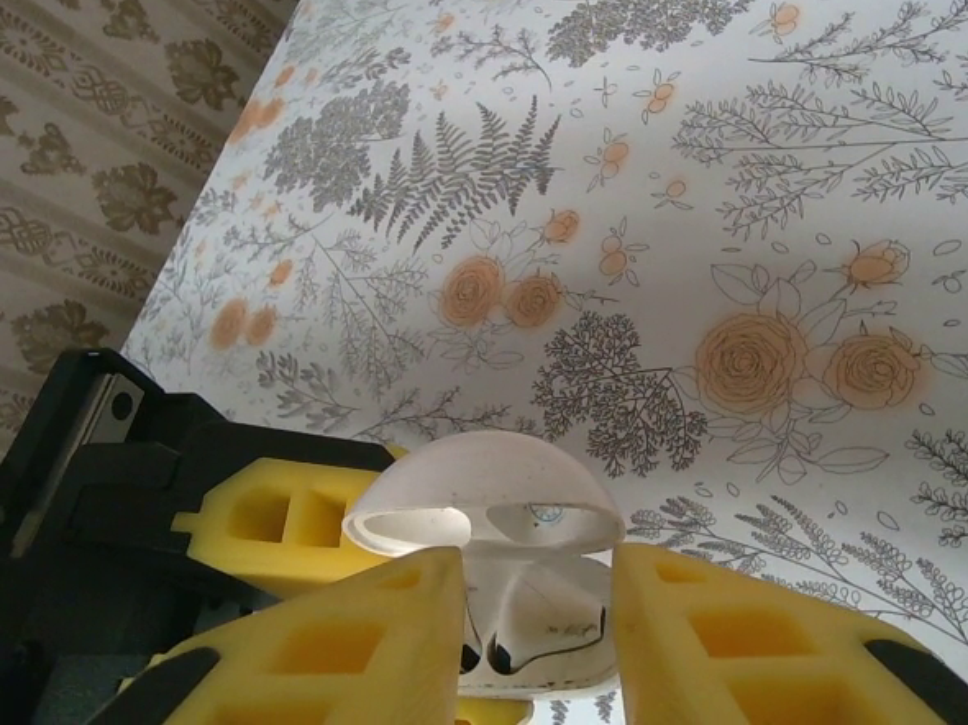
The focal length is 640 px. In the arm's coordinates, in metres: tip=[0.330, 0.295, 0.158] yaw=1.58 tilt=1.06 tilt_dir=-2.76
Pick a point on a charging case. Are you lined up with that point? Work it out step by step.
Charging case: pixel (504, 496)
Where the gripper would land if it went straight down: (569, 582)
Offset right in the picture ≈ -0.003 m
Offset up in the picture ≈ 0.012 m
Picture right, in the arm's axes = (cos(yaw), sin(yaw)) = (cos(1.58), sin(1.58)) = (-0.009, 1.000)
Picture up, in the arm's axes = (-sin(yaw), cos(yaw)) = (-1.000, -0.009)
Move = offset right * picture right + offset up * picture up = -0.003 * (-0.009, 1.000) + 0.012 * (-1.000, -0.009) = (-0.012, -0.003) m
Goal = tip + move = (0.330, 0.295) + (-0.012, -0.003) = (0.318, 0.292) m
Length of the move = sqrt((-0.012)^2 + (-0.003)^2) = 0.012 m
Lined up (within 0.02 m)? 0.012 < 0.02, so yes
